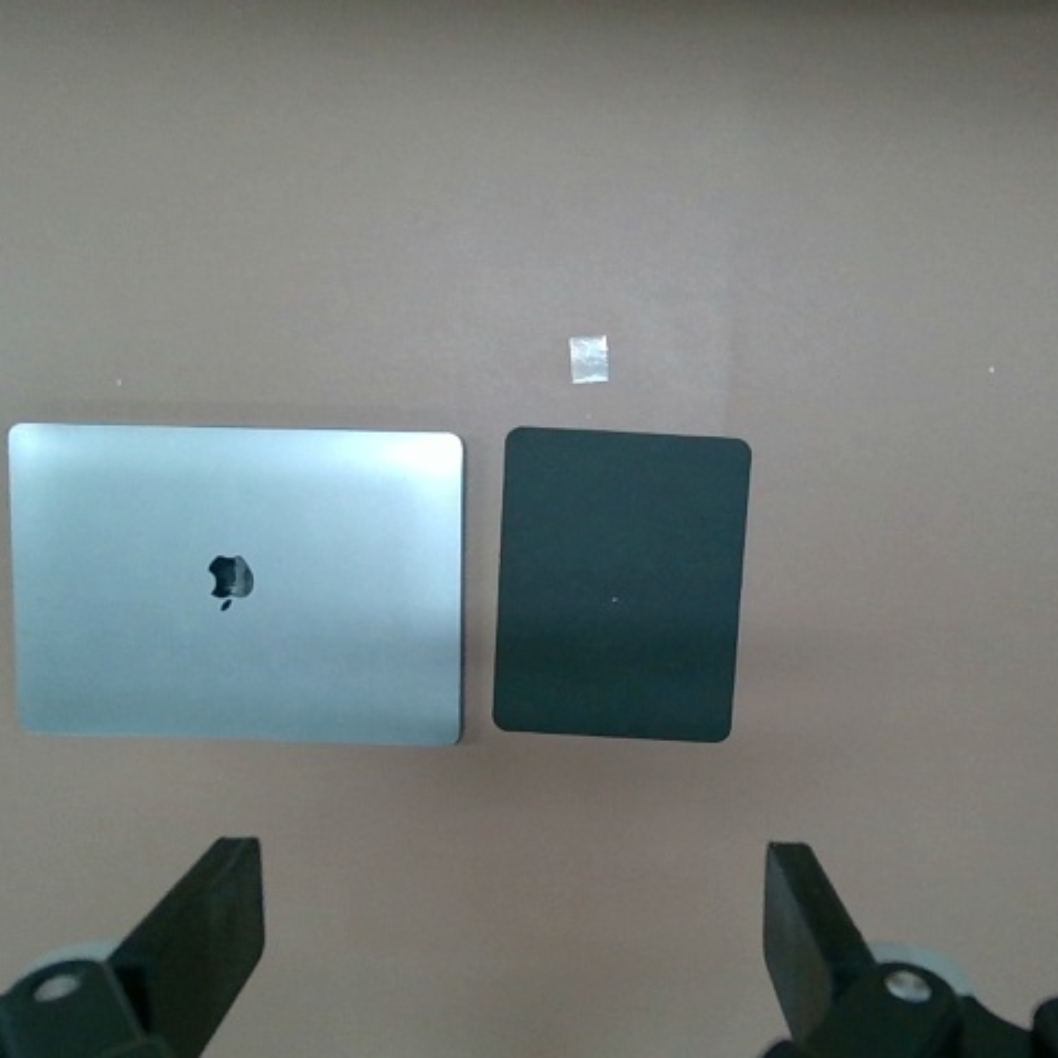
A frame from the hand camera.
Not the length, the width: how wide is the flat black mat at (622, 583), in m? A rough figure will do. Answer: 0.16m
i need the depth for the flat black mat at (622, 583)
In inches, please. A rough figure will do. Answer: 23in
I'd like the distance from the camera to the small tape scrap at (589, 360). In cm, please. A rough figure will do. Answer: 56cm
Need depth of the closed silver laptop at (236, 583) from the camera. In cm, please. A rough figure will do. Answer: 57cm
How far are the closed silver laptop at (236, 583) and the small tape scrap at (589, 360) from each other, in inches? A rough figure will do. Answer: 11in
